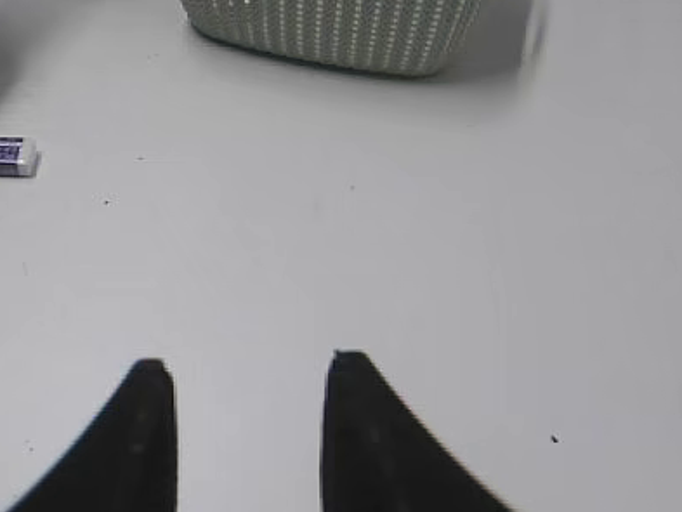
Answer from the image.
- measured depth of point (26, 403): 0.364 metres
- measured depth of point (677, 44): 0.552 metres
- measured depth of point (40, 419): 0.360 metres
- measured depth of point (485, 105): 0.506 metres
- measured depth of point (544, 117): 0.501 metres
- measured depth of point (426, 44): 0.490 metres
